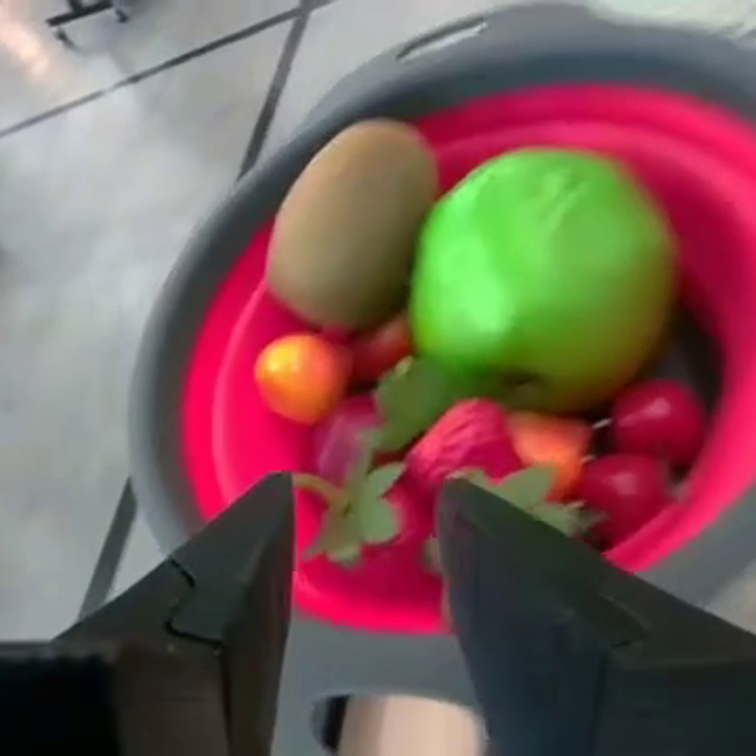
### Which one, the small red strawberry located at (469,442) or the dark red fruit located at (660,410), is not the leftmost of the two?
a: the dark red fruit
b: the small red strawberry
a

### If the photo were rotated 180 degrees, which side would the dark red fruit located at (660,410) end up on, left or right?
a: right
b: left
b

### Suppose the picture is mirrored left-to-right. Is the small red strawberry located at (469,442) then to the left or right of the orange located at (301,364)?
a: left
b: right
a

